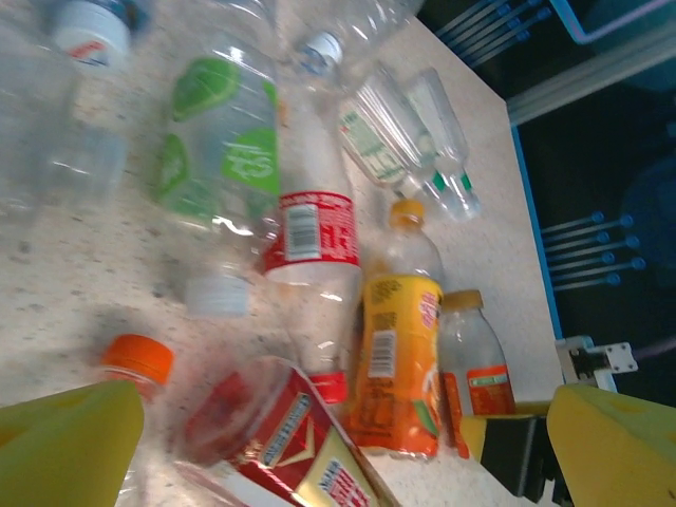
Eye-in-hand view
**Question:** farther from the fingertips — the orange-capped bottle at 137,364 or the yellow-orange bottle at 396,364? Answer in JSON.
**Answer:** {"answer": "yellow-orange bottle"}

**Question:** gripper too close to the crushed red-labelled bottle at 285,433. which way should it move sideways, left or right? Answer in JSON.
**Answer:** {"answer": "right"}

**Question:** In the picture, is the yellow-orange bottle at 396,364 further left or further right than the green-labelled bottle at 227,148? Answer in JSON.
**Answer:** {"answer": "right"}

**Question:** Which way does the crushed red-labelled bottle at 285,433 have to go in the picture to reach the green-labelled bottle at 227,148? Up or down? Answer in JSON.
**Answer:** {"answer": "up"}

